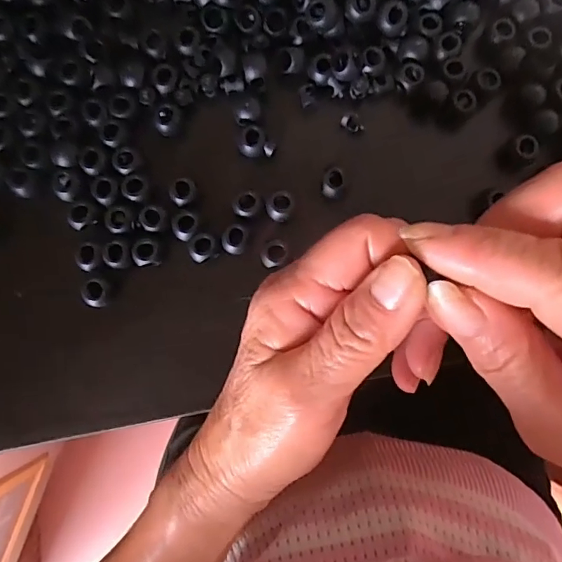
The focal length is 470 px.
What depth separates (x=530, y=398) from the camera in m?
0.147

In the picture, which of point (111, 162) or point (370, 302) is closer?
point (370, 302)

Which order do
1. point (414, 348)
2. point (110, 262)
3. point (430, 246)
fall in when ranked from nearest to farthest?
point (430, 246) → point (414, 348) → point (110, 262)

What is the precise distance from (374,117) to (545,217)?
0.127m

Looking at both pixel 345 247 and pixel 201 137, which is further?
pixel 201 137

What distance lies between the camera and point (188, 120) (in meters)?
0.237

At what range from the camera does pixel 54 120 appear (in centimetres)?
23.3

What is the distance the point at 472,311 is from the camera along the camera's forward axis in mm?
147

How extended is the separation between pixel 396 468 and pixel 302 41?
26.6cm

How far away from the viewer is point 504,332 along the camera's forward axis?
145 millimetres

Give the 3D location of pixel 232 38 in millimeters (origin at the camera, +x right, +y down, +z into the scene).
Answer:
(-24, -122, 238)

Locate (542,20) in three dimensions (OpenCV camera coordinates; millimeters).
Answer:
(131, -130, 237)

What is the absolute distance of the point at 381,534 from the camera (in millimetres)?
275

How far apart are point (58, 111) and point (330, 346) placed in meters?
0.182

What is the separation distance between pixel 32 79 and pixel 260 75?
11.3 centimetres

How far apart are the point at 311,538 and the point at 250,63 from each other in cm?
26.4

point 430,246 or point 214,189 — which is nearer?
point 430,246

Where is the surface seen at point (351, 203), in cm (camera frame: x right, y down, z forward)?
(3.6, -4.0, 24.4)

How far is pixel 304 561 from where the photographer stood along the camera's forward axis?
10.71 inches

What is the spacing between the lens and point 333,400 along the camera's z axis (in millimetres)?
154

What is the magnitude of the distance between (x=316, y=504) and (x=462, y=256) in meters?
0.216

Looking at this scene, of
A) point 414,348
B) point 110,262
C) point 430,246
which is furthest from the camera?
point 110,262

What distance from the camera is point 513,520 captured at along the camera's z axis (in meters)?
0.305
